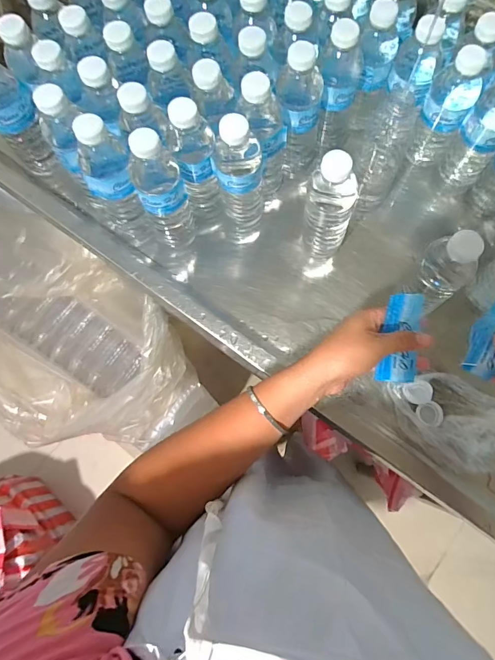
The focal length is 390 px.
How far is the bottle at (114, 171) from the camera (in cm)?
48.8
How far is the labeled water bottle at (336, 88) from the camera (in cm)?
53.0
